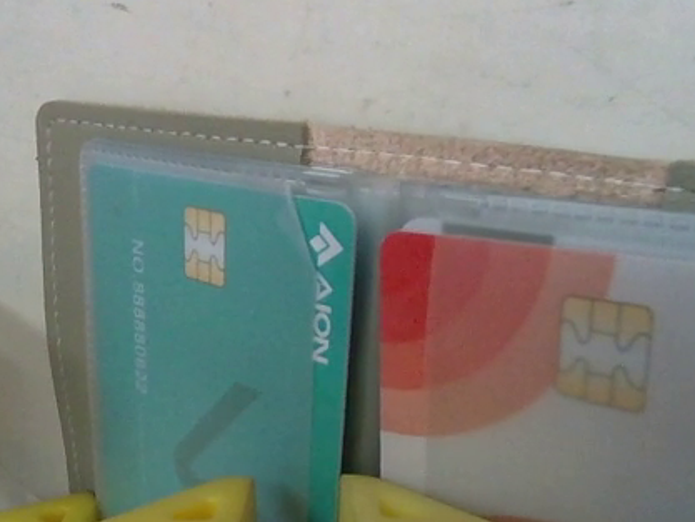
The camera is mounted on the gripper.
**What's the depth of the spot at column 129, row 54 in this frame, in cm? Roughly is fine.**
11 centimetres

**What depth does the camera see the spot at column 612, row 462 at, in cm? Roughly is fine.**
7 centimetres

**What distance is the spot at column 562, row 92 from the camera at, in cm? Roughly is fine.**
8 centimetres

**Depth check: is the spot at column 57, row 235 in front of the spot at column 514, row 386 from the camera's point of view?**
Nope

**Ranking the spot at column 265, row 417 and the spot at column 600, row 50 by distance from the camera, which comes out farther?**
The spot at column 265, row 417

**How much is the distance from the spot at column 562, row 92 to the spot at column 57, row 235, in cm? Roughly is fine.**
10 centimetres

**Give the 3D distance separating the spot at column 265, row 417 and the spot at column 600, row 50. Give it in cm. Roughly is fine.**
7 centimetres

